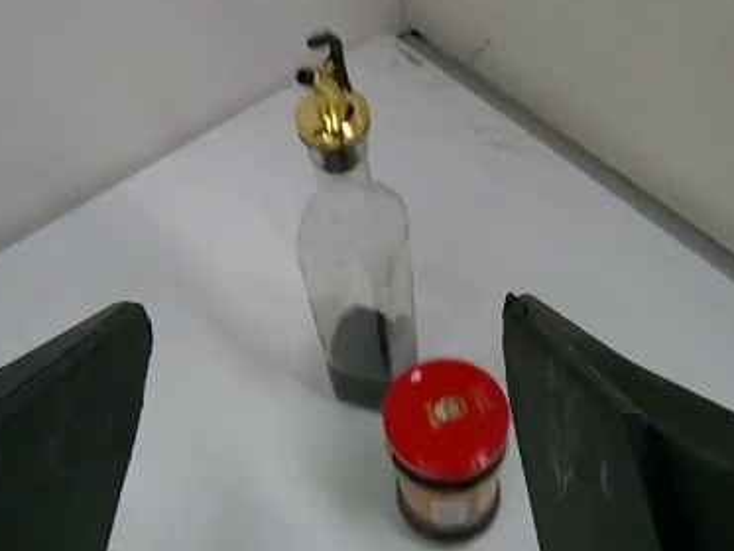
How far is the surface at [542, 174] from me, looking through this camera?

Roughly 67.0 centimetres

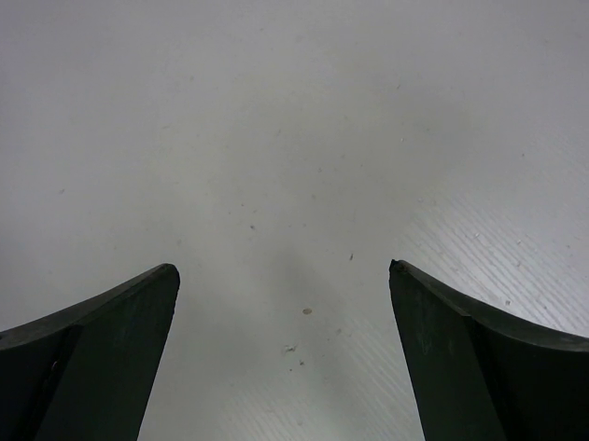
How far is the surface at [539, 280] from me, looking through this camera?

Roughly 22.6 centimetres

